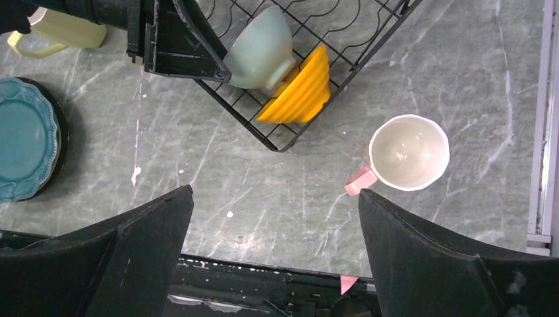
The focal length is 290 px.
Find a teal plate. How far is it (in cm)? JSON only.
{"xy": [28, 123], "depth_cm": 47.6}
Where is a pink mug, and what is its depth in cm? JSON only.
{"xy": [408, 153], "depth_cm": 39.6}
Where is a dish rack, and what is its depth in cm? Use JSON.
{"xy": [348, 24], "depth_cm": 42.7}
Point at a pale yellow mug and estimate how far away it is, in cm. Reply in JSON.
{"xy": [64, 29], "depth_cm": 41.6}
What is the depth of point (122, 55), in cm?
48.4
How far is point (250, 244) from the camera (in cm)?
44.8
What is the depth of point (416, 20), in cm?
41.3
